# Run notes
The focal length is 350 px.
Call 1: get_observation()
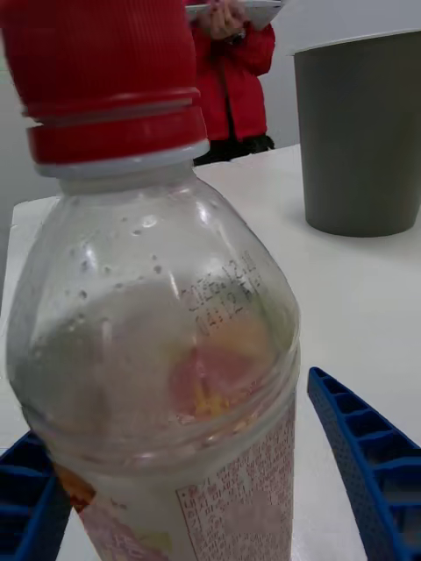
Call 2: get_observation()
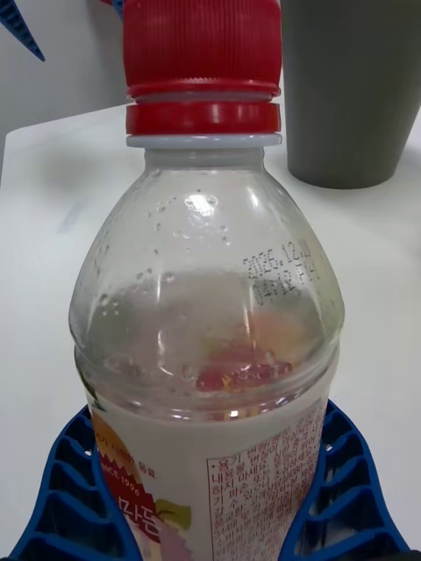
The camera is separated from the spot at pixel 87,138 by 72 centimeters.
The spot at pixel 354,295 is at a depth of 32 centimeters.
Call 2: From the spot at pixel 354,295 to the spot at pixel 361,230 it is 11 centimeters.
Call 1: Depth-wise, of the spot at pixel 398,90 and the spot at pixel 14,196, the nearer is the spot at pixel 398,90.
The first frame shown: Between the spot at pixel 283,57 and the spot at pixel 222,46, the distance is 45 centimeters.
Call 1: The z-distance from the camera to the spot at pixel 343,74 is 37 centimeters.
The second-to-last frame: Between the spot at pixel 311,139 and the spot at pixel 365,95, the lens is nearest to the spot at pixel 365,95.
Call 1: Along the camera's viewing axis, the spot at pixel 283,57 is 135 centimeters out.
